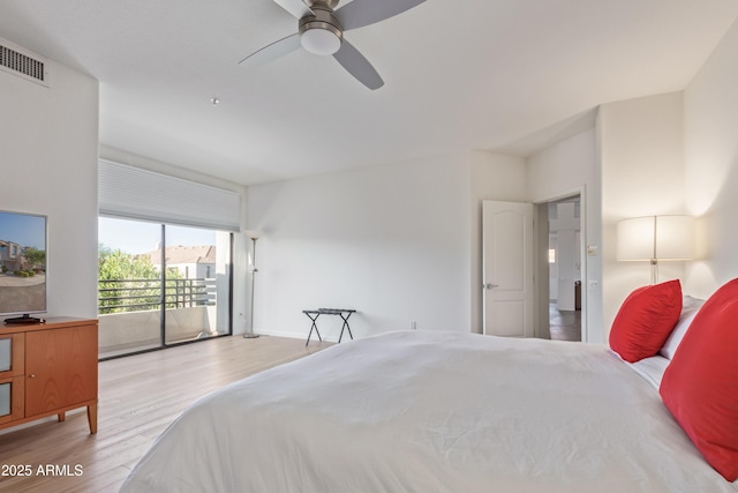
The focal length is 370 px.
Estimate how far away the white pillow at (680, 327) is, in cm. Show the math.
Edge pixels: (695, 297), (661, 355)
Physical size ~ 30.3 cm
Apparent size = sqrt((695 - 661)**2 + (355 - 297)**2) = 67 px
Depth = focal length * physical size / apparent size = 370 * 30.3 / 67 = 167.3 cm
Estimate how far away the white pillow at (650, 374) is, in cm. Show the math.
Edge pixels: (629, 364), (658, 389)
Physical size ~ 16.2 cm
Apparent size = sqrt((658 - 629)**2 + (389 - 364)**2) = 38 px
Depth = focal length * physical size / apparent size = 370 * 16.2 / 38 = 157.7 cm
